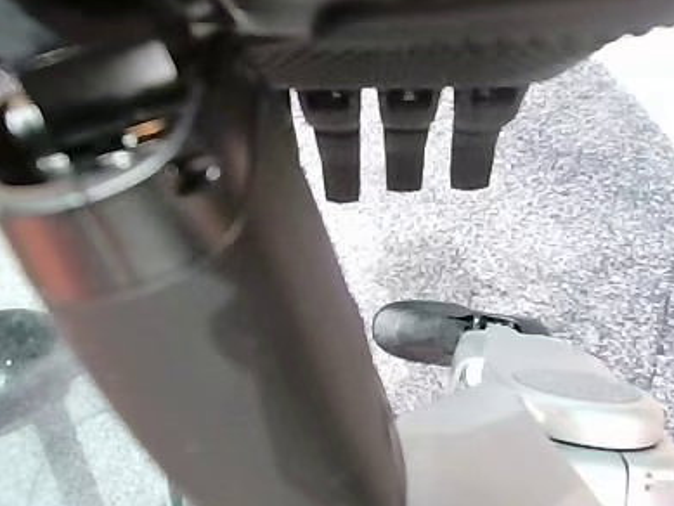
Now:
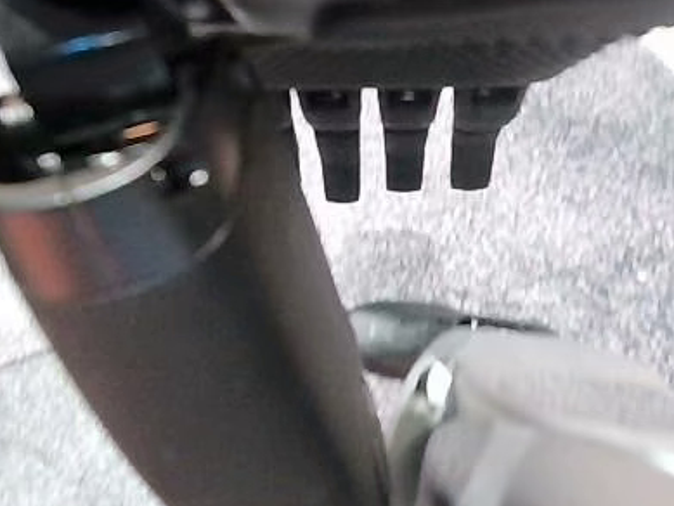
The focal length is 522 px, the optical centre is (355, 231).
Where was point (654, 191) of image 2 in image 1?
[626, 209]
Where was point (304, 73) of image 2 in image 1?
on the gripper
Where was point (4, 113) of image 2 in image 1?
on the gripper
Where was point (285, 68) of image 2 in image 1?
on the gripper
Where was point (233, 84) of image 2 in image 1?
on the gripper
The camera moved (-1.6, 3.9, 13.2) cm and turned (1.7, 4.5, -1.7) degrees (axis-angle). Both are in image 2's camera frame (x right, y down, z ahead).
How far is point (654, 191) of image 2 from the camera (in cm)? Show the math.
Same point in image 1: (626, 209)
Lens distortion: small
Corrected for the turn = (626, 209) rotated by (-1.7, -4.5, 1.7) degrees = (576, 232)
Disparity in x = 576 - 654 = -78 px
Pixels from centre = 576 - 355 = 221 px
Depth = (focal length * move right - pixels from centre * move ahead) / disparity = (522 * (-1.6) - 221 * 13.2) / (-78) = (-835.2 - 2917.2) / (-78) = -3752.4 / (-78) = 48.1 cm
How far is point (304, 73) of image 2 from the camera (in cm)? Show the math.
Same point in image 1: it moves with the camera, so can't triangulate
Estimated depth ~ 6.9 cm
